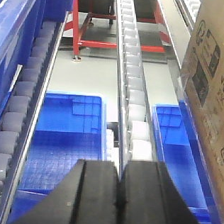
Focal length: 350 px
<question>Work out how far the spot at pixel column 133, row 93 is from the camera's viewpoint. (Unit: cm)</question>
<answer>48.4 cm.</answer>
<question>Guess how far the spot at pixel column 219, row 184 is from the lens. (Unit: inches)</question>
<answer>13.1 in.</answer>
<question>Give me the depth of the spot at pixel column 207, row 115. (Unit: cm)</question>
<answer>38.8 cm.</answer>
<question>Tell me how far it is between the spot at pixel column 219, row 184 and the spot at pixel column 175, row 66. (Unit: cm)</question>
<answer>27.9 cm.</answer>
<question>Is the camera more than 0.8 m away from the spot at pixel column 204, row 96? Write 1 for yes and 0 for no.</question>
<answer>0</answer>
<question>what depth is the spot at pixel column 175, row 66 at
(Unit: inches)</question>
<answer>22.5 in.</answer>
